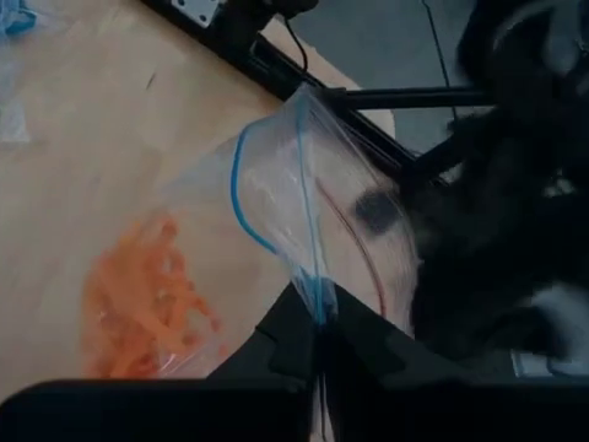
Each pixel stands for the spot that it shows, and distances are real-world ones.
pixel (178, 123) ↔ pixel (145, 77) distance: 59 millimetres
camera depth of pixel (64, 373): 256 millimetres
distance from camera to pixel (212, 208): 385 millimetres
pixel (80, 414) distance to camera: 35 millimetres
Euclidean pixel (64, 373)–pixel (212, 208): 187 millimetres
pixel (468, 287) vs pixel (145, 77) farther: pixel (145, 77)
